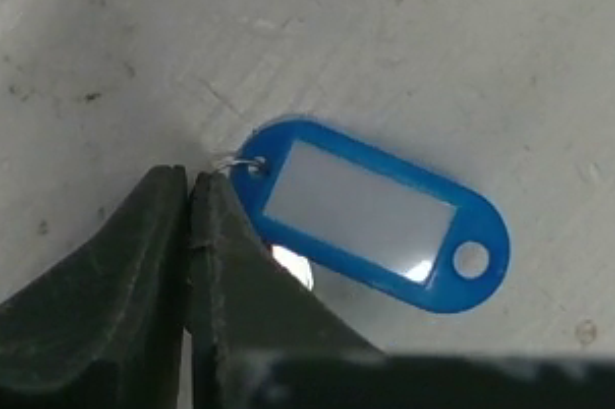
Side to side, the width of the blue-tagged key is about 23 mm.
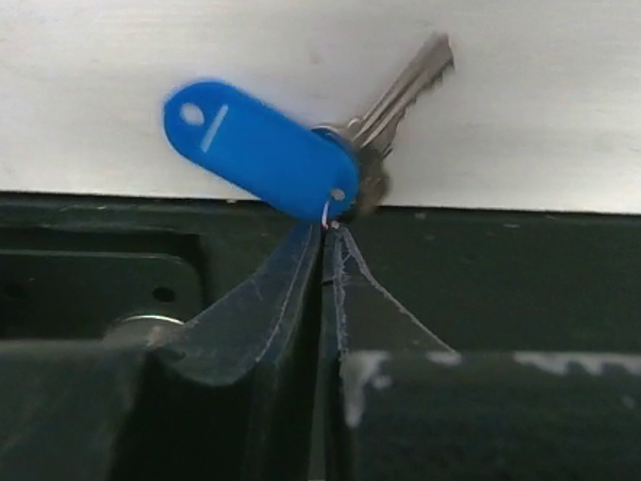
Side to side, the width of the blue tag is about 20 mm.
